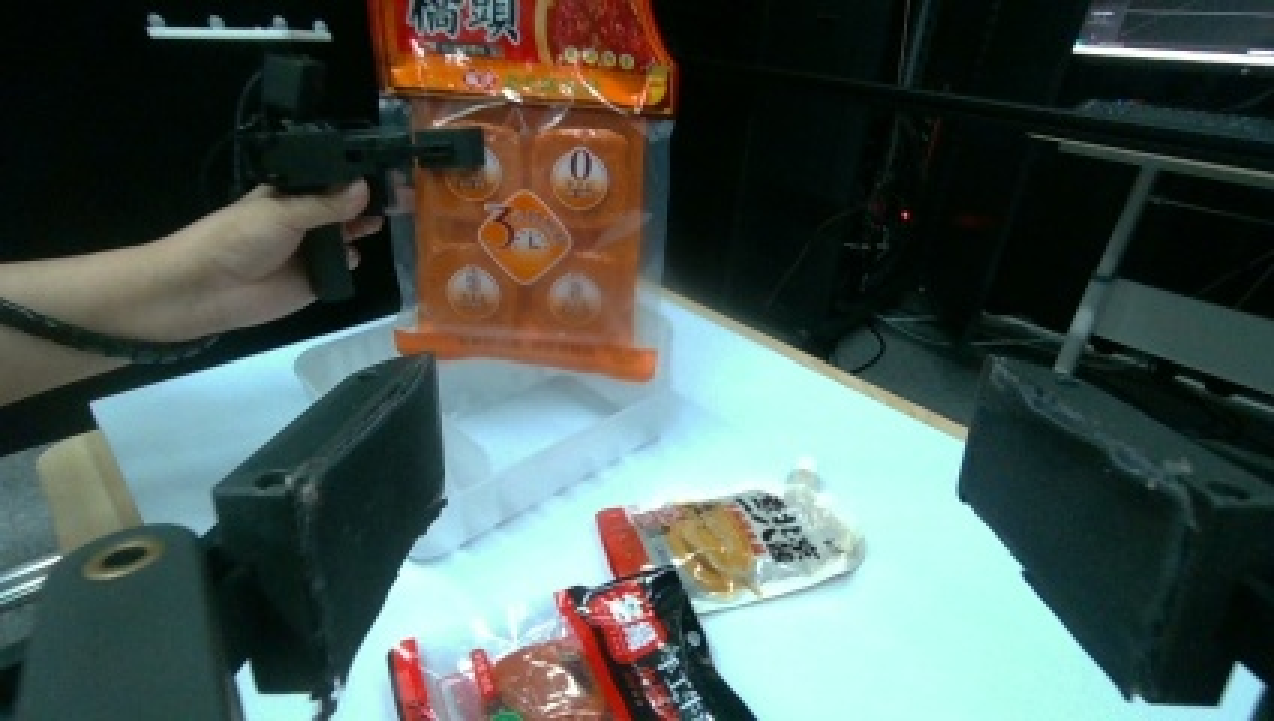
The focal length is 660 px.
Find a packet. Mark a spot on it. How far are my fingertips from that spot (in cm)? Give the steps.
Where the fingertips would meet: pixel (687, 397), depth ≈ 11.2 cm
Packet: pixel (602, 659), depth ≈ 32.5 cm
Forward = object depth − fingertip depth = 32.5 − 11.2 = 21.3 cm
Right of the fingertips ≈ -2.5 cm
Down from the fingertips ≈ 14.3 cm
Total distance = √(forward² + right² + down²) = √(21.3² + (-2.5)² + 14.3²) = 25.8 cm
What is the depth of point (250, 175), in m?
0.378
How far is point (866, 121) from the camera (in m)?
1.528
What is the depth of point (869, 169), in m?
1.871
